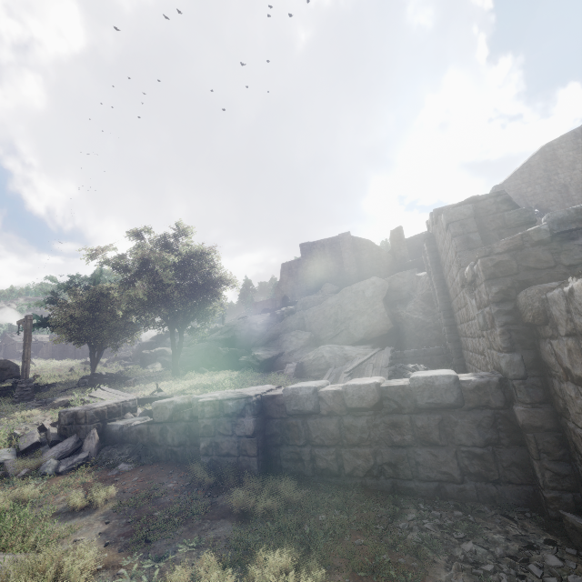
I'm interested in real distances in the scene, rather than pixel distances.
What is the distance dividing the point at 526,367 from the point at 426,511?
2.31 meters

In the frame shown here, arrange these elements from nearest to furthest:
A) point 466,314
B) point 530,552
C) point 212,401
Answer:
1. point 530,552
2. point 212,401
3. point 466,314

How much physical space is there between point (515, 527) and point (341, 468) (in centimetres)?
230

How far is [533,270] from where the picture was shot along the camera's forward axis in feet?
12.8

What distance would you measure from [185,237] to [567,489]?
27219mm

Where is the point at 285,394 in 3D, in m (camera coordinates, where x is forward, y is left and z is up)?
(5.37, 0.09, -1.91)

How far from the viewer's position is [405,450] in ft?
14.8

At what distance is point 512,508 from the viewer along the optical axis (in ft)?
12.4

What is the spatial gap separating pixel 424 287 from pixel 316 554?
825 inches

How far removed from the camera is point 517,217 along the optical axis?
7879 mm

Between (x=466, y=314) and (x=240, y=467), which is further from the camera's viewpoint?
(x=466, y=314)

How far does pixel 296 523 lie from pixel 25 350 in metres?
19.4

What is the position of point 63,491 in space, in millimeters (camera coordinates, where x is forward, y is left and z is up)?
(5137, 4021, -3540)

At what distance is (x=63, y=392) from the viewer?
19.2 m

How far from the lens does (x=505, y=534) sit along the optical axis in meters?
3.41

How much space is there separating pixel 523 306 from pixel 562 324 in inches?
31.4

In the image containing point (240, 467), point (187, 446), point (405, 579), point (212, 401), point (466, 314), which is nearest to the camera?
point (405, 579)

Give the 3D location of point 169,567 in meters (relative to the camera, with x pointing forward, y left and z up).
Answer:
(3.27, 1.36, -3.11)

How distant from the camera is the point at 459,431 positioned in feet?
14.0

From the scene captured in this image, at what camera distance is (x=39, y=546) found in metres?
3.79

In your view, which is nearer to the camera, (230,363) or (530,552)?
(530,552)

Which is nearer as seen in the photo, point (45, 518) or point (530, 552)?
point (530, 552)

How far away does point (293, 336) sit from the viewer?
89.5ft
